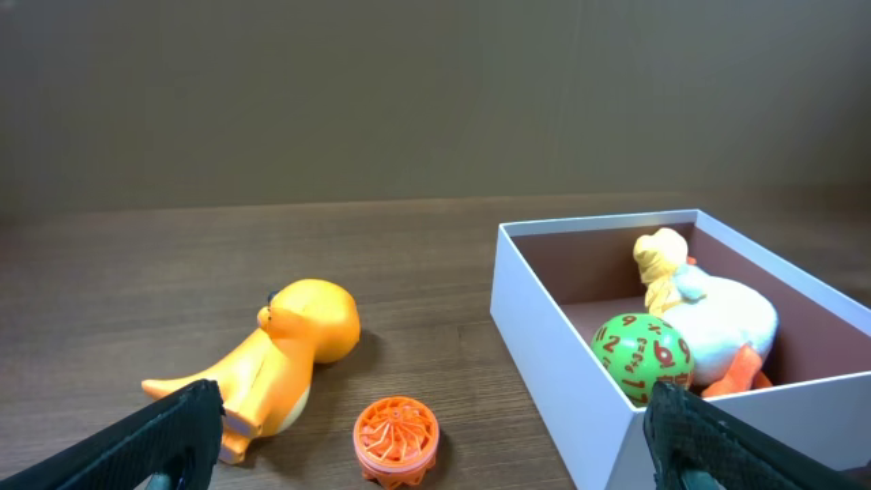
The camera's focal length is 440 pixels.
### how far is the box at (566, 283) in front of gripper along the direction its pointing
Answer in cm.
Roughly 28cm.

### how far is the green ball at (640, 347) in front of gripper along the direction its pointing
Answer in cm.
Roughly 15cm.

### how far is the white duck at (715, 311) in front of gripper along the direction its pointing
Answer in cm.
Roughly 19cm.

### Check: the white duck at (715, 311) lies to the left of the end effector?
No

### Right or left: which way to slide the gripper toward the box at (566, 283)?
Easy: right.

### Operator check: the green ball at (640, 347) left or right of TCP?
Right.

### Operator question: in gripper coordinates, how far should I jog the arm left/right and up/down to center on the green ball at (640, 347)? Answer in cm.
You'd move 13cm right and 11cm down.

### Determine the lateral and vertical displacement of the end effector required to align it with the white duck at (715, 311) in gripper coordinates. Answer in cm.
Shift 20cm right and 10cm down.

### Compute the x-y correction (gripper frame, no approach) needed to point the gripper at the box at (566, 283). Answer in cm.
Go 12cm right and 14cm down.

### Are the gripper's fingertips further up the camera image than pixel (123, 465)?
Yes.

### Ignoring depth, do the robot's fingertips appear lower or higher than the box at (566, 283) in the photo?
In the photo, the robot's fingertips appear lower than the box at (566, 283).

